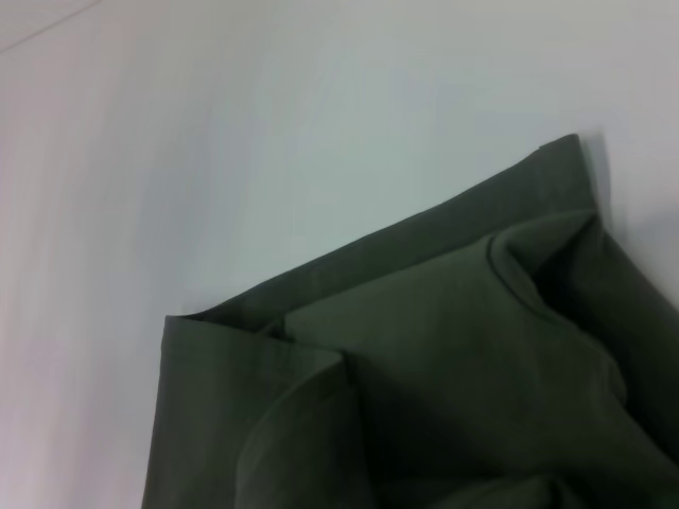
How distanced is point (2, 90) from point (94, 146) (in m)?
0.226

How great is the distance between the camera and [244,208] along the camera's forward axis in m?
0.362

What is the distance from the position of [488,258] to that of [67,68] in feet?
1.491

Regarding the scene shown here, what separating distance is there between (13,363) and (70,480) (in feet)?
0.435

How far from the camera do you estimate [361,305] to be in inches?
11.08

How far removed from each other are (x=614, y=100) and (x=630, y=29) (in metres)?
0.028

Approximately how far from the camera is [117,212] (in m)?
0.447

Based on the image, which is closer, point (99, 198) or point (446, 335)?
point (446, 335)

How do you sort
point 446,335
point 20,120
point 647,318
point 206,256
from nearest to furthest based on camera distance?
point 647,318 < point 446,335 < point 206,256 < point 20,120

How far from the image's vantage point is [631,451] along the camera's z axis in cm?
20.3

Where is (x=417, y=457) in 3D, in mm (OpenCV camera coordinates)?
(28, 79, 253)

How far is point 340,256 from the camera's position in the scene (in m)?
0.301

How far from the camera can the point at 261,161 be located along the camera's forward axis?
362mm

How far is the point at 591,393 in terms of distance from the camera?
0.213 meters

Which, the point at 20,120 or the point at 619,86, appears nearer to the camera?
the point at 619,86

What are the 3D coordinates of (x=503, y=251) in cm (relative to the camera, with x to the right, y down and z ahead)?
(5.8, -0.2, 23.9)

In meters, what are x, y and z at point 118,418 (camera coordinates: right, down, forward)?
(-0.136, 0.097, 0.387)

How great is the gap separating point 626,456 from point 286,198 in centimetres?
20.5

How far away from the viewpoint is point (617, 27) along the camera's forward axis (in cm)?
24.7

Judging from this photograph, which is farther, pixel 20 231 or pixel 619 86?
pixel 20 231

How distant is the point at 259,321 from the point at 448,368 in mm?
114

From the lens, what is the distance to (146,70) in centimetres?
46.6

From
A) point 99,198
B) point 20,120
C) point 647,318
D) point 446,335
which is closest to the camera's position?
point 647,318
